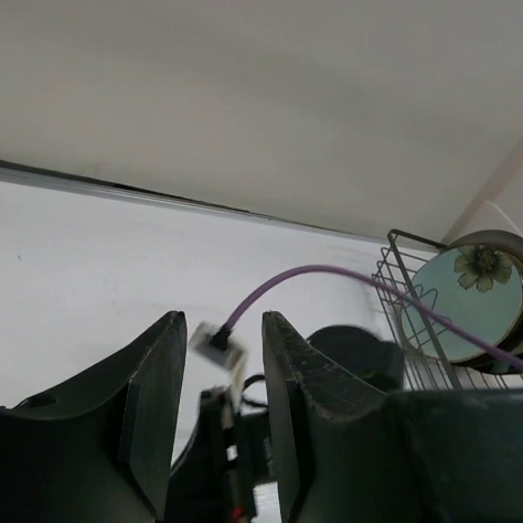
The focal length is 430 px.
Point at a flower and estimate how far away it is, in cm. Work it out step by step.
Location: (482, 265)
Opposite edges: (455, 268), (511, 268)
Apparent span = 511 − 455 = 56 px
Physical span ≈ 8.6 cm
Distance from the camera = focal length × physical span / apparent span = 430 × 8.6 / 56 = 66.0 cm
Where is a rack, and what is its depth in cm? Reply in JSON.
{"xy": [426, 374], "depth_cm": 67.8}
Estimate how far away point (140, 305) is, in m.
0.561
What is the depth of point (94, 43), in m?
0.571
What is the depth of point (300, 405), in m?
0.071
